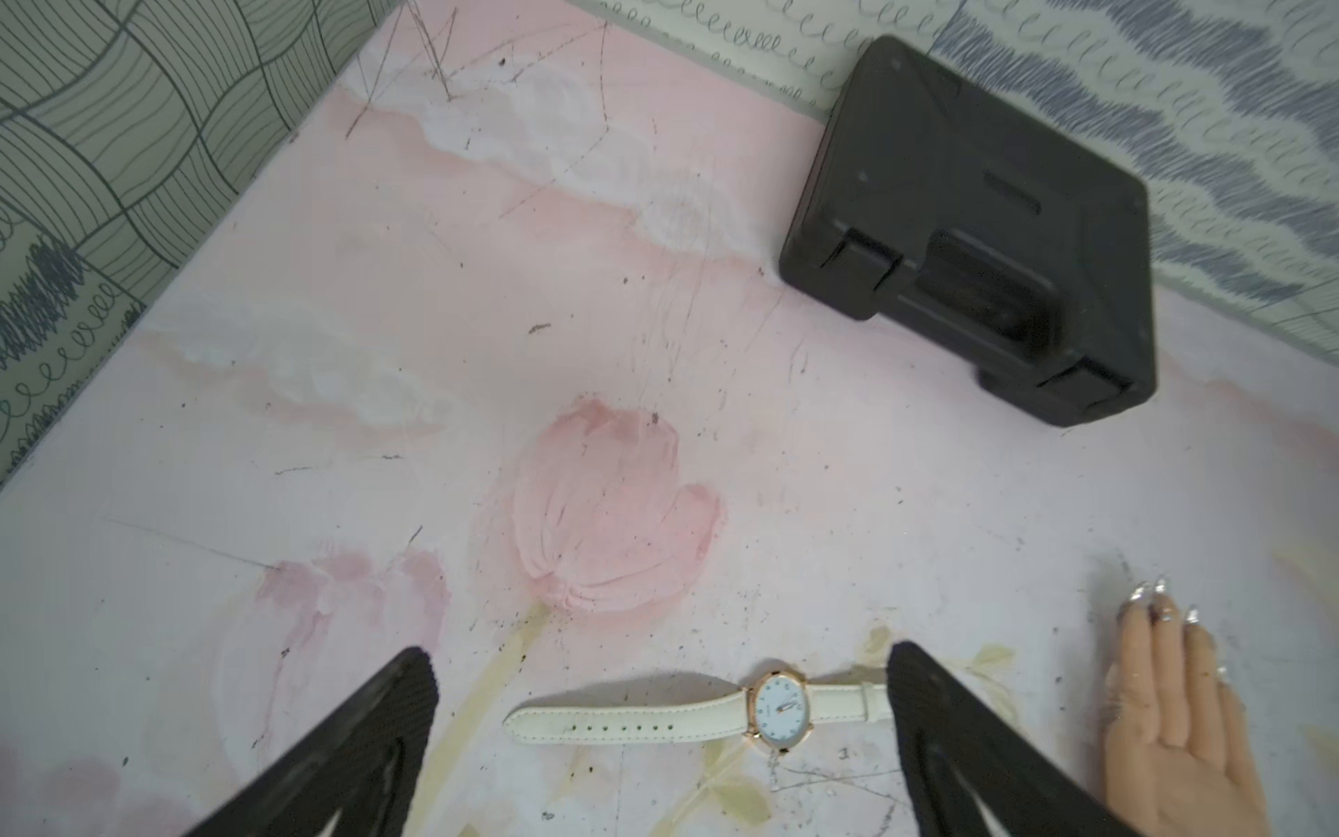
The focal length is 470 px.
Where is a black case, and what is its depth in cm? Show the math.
Position in the image: (964, 224)
Endpoints: (819, 149), (1152, 327)
Span in the image = √((1152 - 819)² + (327 - 149)²) = 378 px
Physical span ≈ 22.8 cm
Distance = focal length × physical span / span in the image = 470 × 22.8 / 378 = 28.3 cm
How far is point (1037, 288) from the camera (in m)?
0.287
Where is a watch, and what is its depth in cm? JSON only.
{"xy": [774, 710], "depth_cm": 23.4}
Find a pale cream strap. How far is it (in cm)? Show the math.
Position in the image: (718, 719)
Endpoints: (509, 732), (747, 713)
Span in the image = √((747 - 509)² + (732 - 713)²) = 239 px
Physical span ≈ 11.1 cm
Distance = focal length × physical span / span in the image = 470 × 11.1 / 239 = 21.8 cm
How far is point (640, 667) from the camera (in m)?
0.227
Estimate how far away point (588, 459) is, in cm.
25.4
